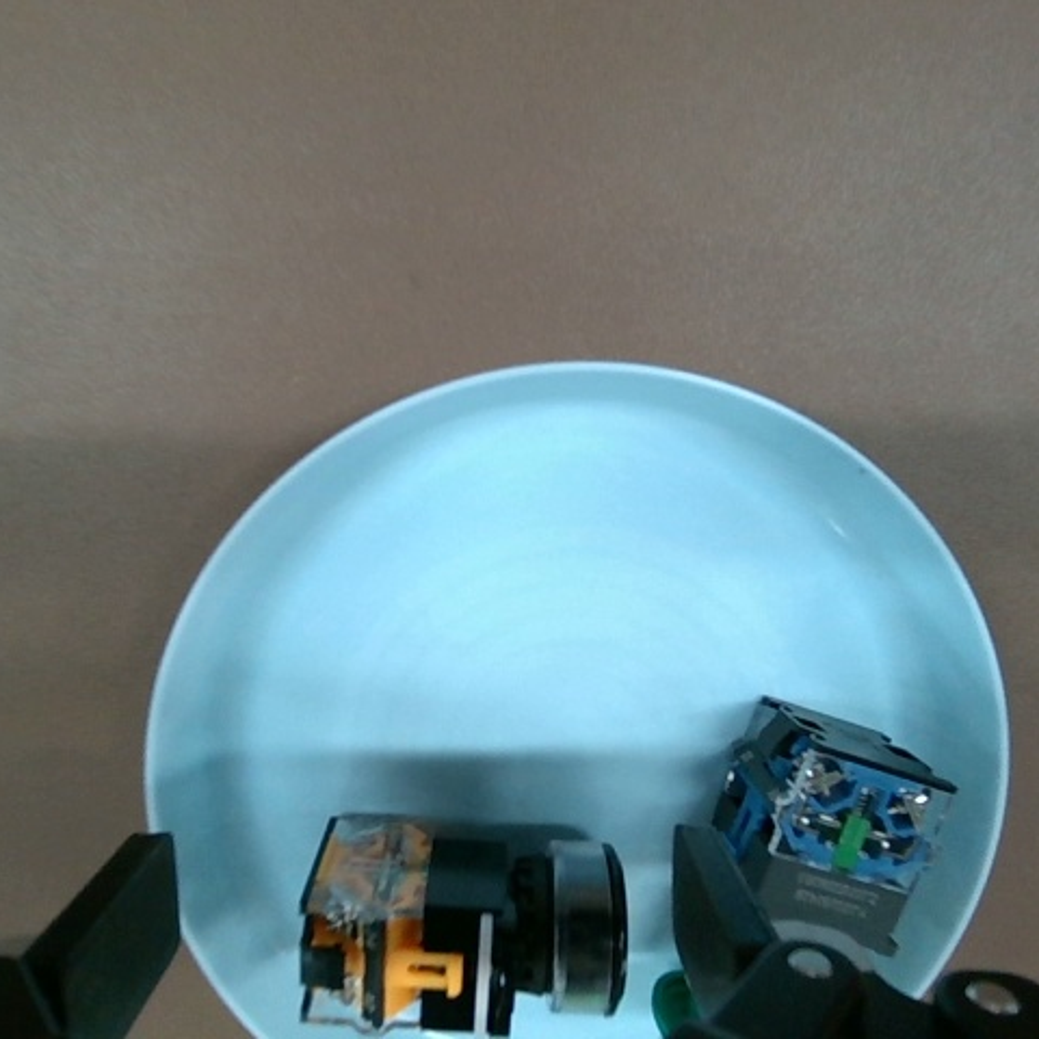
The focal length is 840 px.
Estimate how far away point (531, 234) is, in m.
0.177
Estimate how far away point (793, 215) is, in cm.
17.7
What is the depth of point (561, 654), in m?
0.192
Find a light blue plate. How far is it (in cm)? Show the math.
Pixel: (516, 605)
Endpoints: (154, 701), (1003, 701)
Apparent size = 1003 − 154 = 849 px
Actual size ≈ 17.8 cm
Distance from the camera = focal length × actual size ÷ apparent size = 840 × 17.8 ÷ 849 = 17.6 cm
